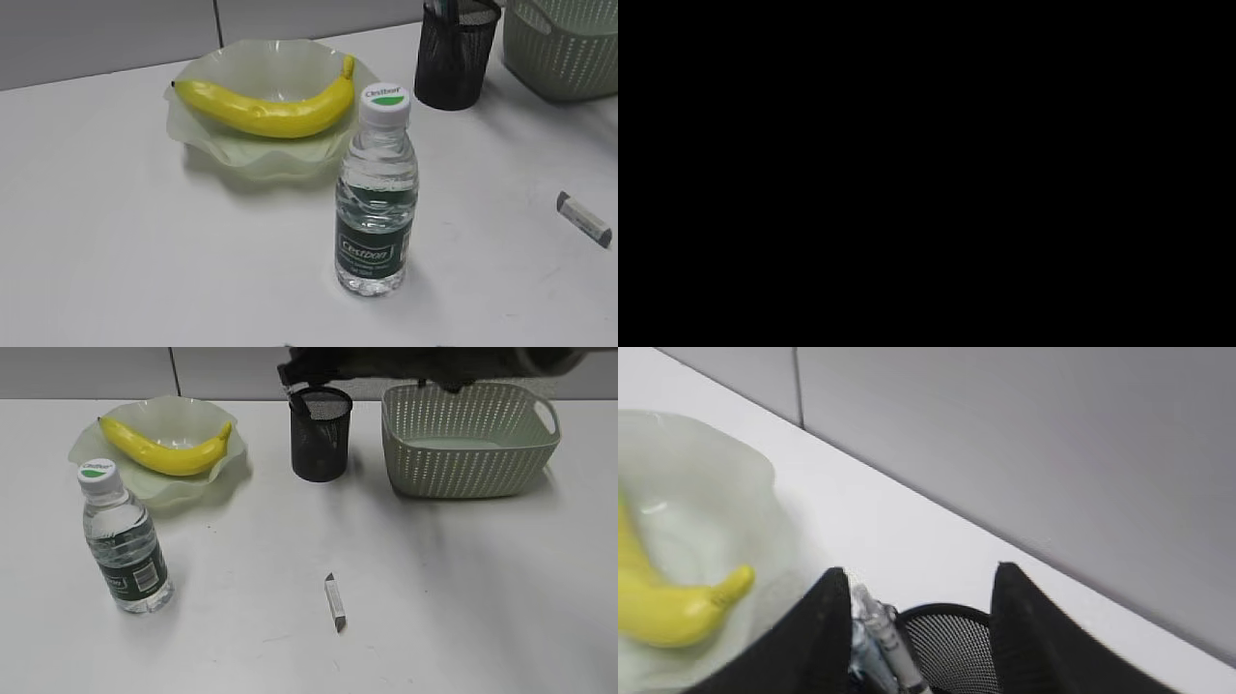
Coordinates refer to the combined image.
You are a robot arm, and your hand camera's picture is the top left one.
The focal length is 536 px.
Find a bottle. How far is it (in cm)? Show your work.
Position in the image: (375, 197)
Opposite edges: (336, 189), (418, 189)
Size in the image = 418 - 336 = 82 px
True size: about 5.6 cm
Distance from the camera = focal length * true size / size in the image = 536 * 5.6 / 82 = 36.6 cm
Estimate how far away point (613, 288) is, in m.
0.447
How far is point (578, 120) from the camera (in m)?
0.602
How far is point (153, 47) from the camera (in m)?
0.644
